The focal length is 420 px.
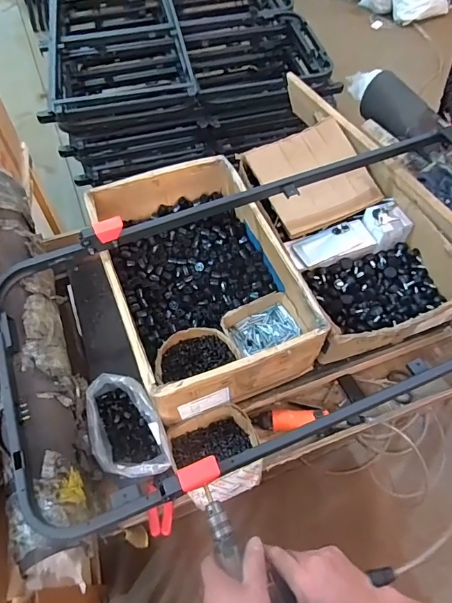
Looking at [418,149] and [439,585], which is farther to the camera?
[439,585]

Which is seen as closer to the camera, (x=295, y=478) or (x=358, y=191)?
(x=358, y=191)

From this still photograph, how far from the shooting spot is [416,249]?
0.985 m

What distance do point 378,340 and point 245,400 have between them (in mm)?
291

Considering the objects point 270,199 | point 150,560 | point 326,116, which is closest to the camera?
point 270,199

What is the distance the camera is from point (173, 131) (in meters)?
1.605

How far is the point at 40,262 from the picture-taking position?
792 millimetres

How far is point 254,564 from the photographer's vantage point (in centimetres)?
51.9

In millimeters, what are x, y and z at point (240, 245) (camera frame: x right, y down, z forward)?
(34, -132, 1002)

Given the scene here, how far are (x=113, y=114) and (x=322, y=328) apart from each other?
1183 mm

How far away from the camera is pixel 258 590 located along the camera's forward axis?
492 millimetres

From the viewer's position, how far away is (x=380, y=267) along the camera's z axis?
0.990 m

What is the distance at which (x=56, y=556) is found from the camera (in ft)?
1.948

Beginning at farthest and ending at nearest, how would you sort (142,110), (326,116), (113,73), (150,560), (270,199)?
(113,73)
(142,110)
(150,560)
(326,116)
(270,199)

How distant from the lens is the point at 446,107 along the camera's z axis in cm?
106.2

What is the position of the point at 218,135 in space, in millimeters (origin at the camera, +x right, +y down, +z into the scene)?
(-29, -611, 1563)

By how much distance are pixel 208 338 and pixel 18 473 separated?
1.371ft

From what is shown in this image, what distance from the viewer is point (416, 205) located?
96.7cm

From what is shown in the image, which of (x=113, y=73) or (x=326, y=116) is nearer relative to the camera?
(x=326, y=116)

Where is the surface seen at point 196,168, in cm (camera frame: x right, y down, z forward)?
(-7.1, -32.1, 102.1)

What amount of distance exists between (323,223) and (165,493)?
69.3cm

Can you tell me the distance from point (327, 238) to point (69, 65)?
1.469 meters

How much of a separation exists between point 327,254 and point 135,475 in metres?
0.614
